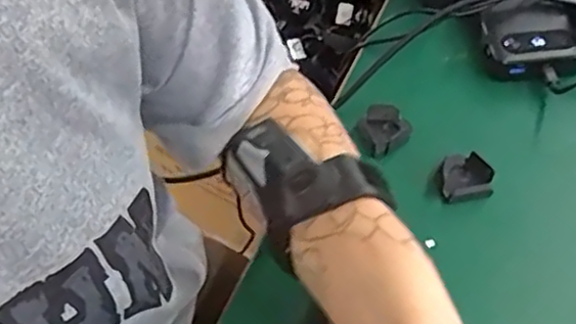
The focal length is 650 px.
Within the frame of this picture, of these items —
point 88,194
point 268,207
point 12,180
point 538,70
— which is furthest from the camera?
point 538,70

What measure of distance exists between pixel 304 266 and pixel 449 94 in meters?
0.256

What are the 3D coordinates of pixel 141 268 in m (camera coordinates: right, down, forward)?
(-0.068, 0.049, 0.296)

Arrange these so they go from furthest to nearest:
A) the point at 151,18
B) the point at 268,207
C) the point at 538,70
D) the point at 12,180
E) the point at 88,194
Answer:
1. the point at 538,70
2. the point at 268,207
3. the point at 151,18
4. the point at 88,194
5. the point at 12,180

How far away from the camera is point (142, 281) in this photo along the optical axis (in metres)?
0.301

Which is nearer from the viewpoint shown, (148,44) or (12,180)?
(12,180)

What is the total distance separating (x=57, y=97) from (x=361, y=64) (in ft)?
1.178

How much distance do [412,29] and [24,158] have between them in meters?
0.401

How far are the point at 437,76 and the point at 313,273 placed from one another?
27.0 centimetres

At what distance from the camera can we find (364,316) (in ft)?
0.968

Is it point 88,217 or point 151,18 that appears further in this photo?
point 151,18

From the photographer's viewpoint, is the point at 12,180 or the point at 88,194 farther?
the point at 88,194

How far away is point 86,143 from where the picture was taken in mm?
256

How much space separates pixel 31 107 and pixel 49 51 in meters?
0.022

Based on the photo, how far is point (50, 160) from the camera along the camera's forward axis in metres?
0.240

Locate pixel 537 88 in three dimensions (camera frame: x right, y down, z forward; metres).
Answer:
(0.195, -0.058, 0.517)

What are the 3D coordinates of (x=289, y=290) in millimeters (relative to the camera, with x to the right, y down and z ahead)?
(0, 82, 414)

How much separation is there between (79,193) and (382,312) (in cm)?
13.9

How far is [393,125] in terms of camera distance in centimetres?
50.6

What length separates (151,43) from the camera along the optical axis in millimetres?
312

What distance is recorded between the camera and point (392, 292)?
285 millimetres

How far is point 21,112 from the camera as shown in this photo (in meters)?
0.227

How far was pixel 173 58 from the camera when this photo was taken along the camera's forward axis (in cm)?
33.0
